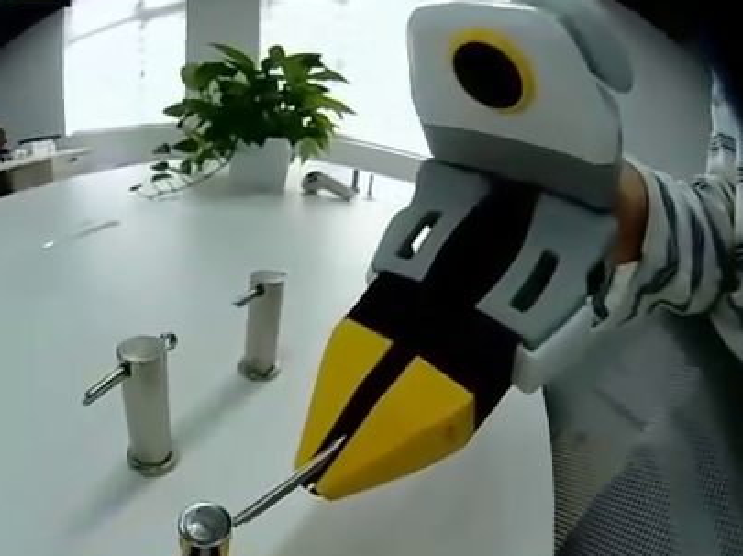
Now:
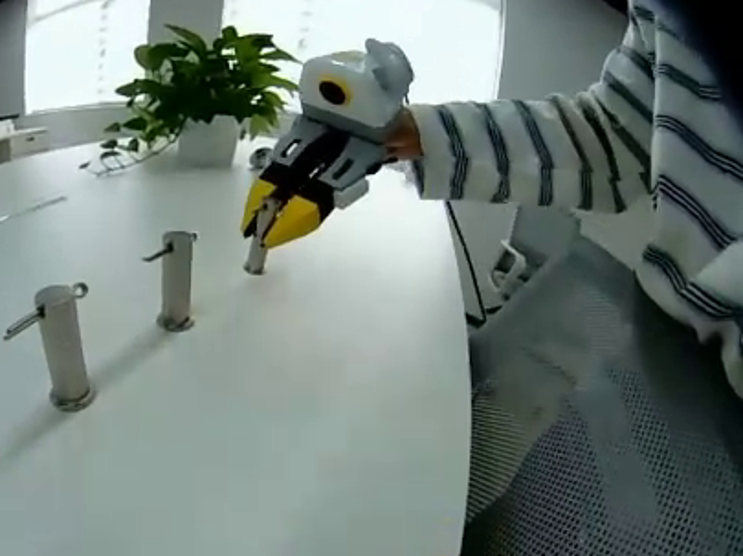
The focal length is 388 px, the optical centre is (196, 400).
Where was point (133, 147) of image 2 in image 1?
[184, 170]
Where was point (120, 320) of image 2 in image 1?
[196, 365]
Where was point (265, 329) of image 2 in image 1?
hidden
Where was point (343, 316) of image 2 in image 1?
hidden
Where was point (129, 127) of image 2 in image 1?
[179, 149]
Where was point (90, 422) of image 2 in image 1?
[175, 490]
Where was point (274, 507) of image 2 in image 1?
out of view
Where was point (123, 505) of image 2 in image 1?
out of view
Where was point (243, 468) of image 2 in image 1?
[346, 545]
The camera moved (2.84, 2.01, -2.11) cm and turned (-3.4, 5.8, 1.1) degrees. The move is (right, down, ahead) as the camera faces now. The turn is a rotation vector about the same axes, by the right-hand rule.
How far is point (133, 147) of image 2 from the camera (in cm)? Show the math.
Same point in image 1: (184, 170)
Lens distortion: too large to triangulate
Depth by eye ~ 61.6 cm
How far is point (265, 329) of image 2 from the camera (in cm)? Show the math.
Same point in image 1: hidden, so can't triangulate
Depth by eye ~ 27.1 cm
